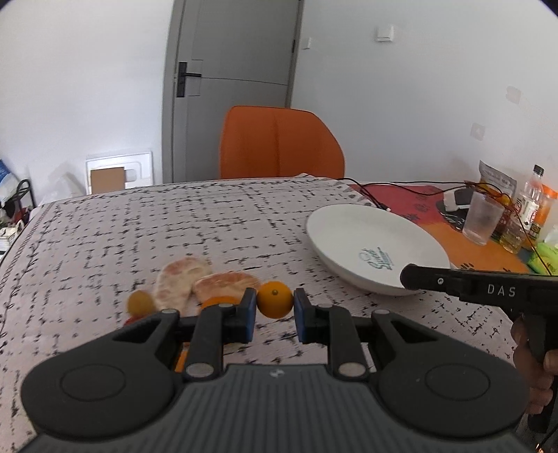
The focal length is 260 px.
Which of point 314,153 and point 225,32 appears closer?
point 314,153

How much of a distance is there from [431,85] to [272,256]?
3.144ft

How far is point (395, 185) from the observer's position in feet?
2.365

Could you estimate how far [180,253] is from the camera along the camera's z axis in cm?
30.3

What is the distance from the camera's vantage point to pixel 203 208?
16.41 inches

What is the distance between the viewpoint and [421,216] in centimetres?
54.0

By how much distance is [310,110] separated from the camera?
1526 millimetres

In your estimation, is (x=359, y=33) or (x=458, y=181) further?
(x=359, y=33)

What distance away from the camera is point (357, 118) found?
3.879ft

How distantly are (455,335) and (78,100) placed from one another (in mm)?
1927

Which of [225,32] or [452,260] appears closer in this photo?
[452,260]

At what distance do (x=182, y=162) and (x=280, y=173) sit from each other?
3.278ft

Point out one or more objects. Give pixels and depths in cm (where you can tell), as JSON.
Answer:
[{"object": "tablecloth", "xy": [174, 226], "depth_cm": 35.4}, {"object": "small orange fruit", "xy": [275, 304], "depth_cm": 14.0}, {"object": "clear cup", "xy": [483, 219]}]

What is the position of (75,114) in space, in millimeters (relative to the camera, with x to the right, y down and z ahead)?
(-1268, -745, 1130)

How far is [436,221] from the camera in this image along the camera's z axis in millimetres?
533

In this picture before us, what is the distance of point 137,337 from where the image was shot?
76 millimetres

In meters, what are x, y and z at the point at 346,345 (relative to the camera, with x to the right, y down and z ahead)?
(0.021, 0.034, 0.072)

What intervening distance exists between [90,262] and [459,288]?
36.7 cm
